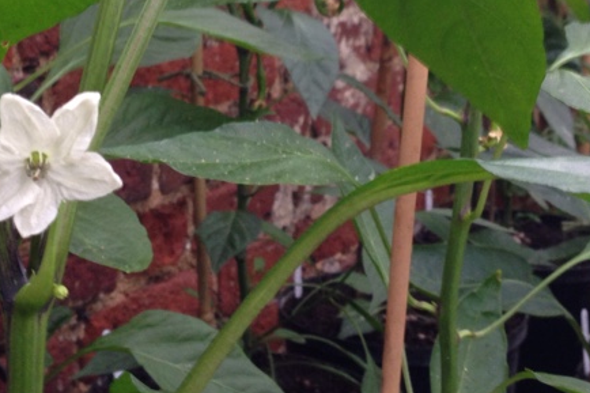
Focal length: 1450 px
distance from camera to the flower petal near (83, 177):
10 inches
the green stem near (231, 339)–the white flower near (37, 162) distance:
2 inches
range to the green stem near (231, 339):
11 inches
